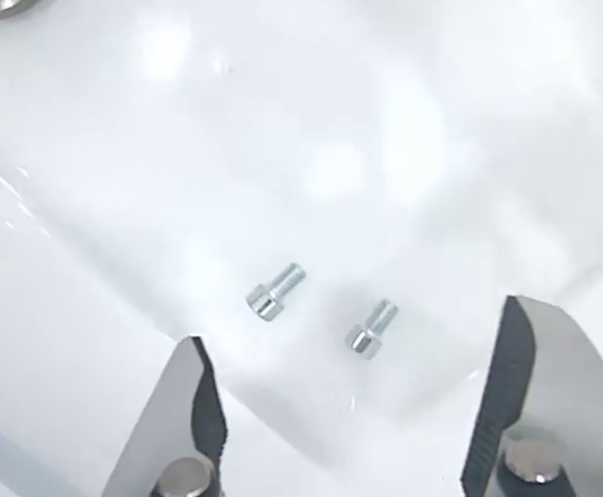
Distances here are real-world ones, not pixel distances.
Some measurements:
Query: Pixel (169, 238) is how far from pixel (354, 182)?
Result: roughly 7.2 centimeters
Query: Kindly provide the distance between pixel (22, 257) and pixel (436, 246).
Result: ~15.5 centimeters
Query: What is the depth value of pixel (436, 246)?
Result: Pixel (436, 246) sits about 20.1 centimeters away.
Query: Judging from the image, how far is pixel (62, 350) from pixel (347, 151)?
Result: My estimate is 13.8 centimeters.
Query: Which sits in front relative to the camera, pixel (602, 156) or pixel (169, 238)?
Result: Pixel (602, 156), it seems.
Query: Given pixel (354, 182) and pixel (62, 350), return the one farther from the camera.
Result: Pixel (62, 350) is the more distant one.
